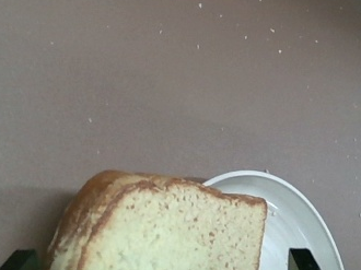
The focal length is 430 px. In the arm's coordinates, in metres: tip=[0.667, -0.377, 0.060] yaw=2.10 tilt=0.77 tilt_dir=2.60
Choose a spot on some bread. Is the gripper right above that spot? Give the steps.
Bread: pixel (165, 269)
Where the gripper would land: (151, 256)
Gap right in the image ≈ 0.007 m
Gap up in the image ≈ -0.005 m
Image right, in the arm's axes = (cos(yaw), sin(yaw)) = (cos(2.10), sin(2.10)) = (-0.505, 0.863)
Image up, in the arm's axes = (-sin(yaw), cos(yaw)) = (-0.863, -0.505)
Move = gap right * image right + gap up * image up = 0.007 * (-0.505, 0.863) + (-0.005) * (-0.863, -0.505) = (0.001, 0.009) m
Goal = tip + move = (0.667, -0.377) + (0.001, 0.009) = (0.668, -0.368) m
Length of the move = sqrt(0.001^2 + 0.009^2) = 0.009 m
Lined up (within 0.02 m)? 0.009 < 0.02, so yes
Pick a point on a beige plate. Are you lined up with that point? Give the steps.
Beige plate: pixel (310, 230)
Where the gripper would land: (151, 256)
Gap right in the image ≈ 0.174 m
Gap up in the image ≈ 0.001 m
Image right, in the arm's axes = (cos(yaw), sin(yaw)) = (cos(2.10), sin(2.10)) = (-0.505, 0.863)
Image up, in the arm's axes = (-sin(yaw), cos(yaw)) = (-0.863, -0.505)
Move = gap right * image right + gap up * image up = 0.174 * (-0.505, 0.863) + 0.001 * (-0.863, -0.505) = (-0.089, 0.150) m
Goal = tip + move = (0.667, -0.377) + (-0.089, 0.150) = (0.578, -0.227) m
Length of the move = sqrt((-0.089)^2 + 0.150^2) = 0.174 m
Lined up (within 0.02 m)? 0.174 >= 0.02, so no
